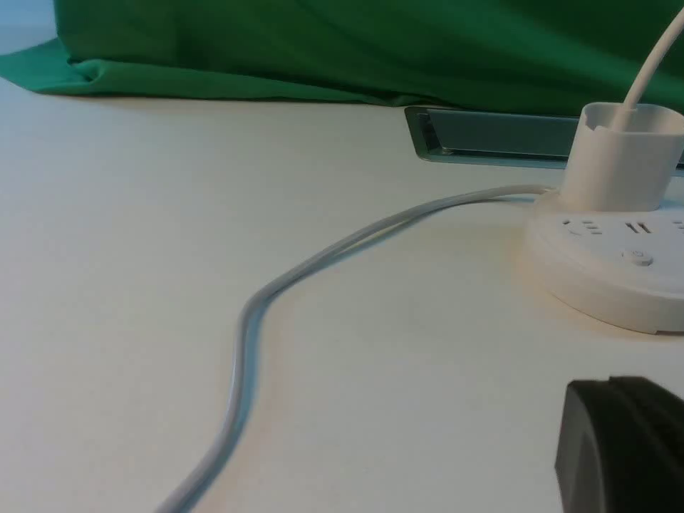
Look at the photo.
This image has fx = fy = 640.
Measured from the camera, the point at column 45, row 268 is 15.0 in away.
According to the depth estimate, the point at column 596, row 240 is 14.9 in from the camera.
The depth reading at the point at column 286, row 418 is 11.9 in.
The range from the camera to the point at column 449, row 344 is 13.7 in.
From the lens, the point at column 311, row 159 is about 20.2 in away.
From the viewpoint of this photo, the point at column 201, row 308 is 14.2 in away.
